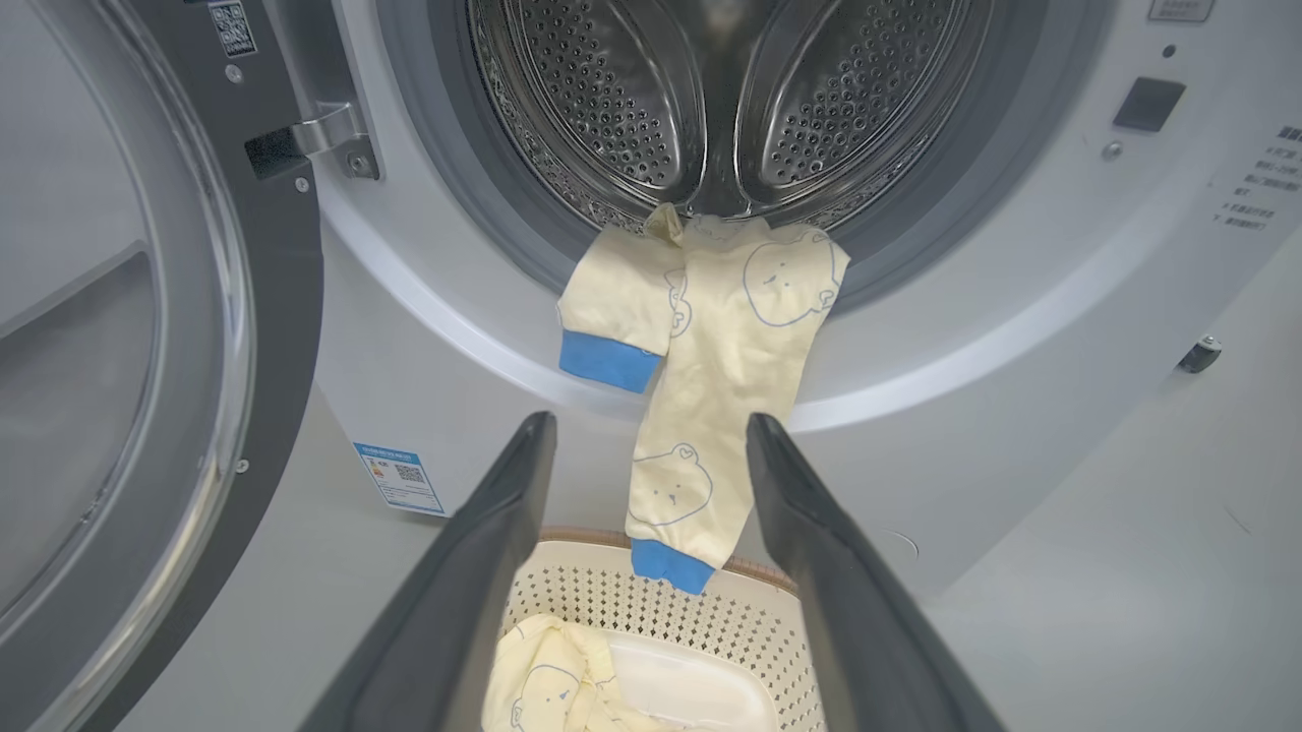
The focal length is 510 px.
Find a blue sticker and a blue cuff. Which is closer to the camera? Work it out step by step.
Blue sticker: at (395, 469), depth: about 43.1 cm
Blue cuff: at (598, 359), depth: about 32.0 cm
Comparison: 32.0 < 43.1
Closer to the camera: blue cuff
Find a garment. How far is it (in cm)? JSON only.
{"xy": [553, 684], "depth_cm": 38.3}
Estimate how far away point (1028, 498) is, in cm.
39.1
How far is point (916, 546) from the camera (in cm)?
45.5
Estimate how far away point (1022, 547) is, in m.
0.568
